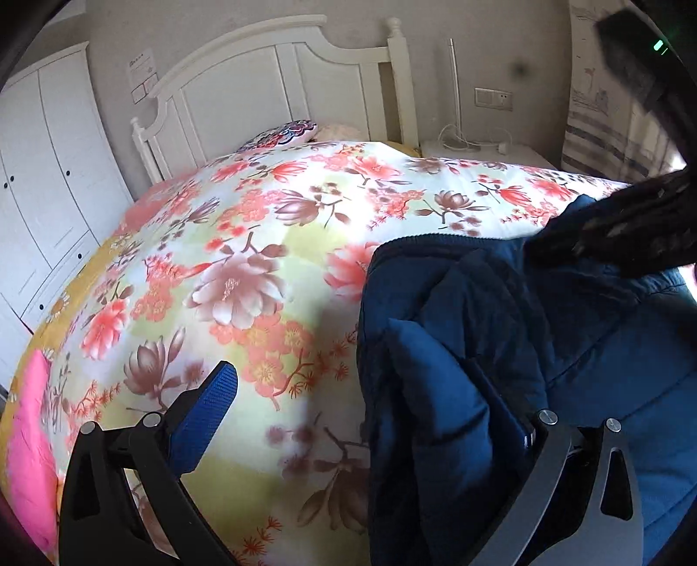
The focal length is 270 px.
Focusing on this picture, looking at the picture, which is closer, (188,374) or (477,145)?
(188,374)

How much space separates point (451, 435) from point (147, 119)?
1.756 metres

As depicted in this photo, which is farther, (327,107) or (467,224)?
(327,107)

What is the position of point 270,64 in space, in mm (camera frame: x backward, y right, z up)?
(-786, -328, 918)

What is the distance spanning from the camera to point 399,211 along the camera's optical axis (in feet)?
1.004

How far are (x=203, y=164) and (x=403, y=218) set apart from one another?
4.394 ft

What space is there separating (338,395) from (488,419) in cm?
11.1

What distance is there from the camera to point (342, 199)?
0.300 metres

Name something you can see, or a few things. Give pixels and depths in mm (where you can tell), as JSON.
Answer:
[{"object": "pink cloth", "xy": [31, 444]}, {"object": "white headboard", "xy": [279, 87], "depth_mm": 865}, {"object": "nightstand", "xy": [484, 150], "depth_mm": 824}, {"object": "dark blue padded jacket", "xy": [588, 370]}, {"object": "floral bedspread", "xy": [244, 270], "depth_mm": 206}]

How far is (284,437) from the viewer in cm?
14.2

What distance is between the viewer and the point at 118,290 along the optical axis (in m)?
0.212

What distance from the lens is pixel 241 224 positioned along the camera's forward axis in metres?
0.246

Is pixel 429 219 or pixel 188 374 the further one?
pixel 429 219

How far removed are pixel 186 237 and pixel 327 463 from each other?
0.833 feet

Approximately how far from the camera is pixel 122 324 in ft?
0.590

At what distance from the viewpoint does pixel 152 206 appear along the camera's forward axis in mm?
904

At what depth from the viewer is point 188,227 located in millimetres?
267

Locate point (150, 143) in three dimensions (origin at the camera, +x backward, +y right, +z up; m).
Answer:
(-1.072, -1.159, 0.843)
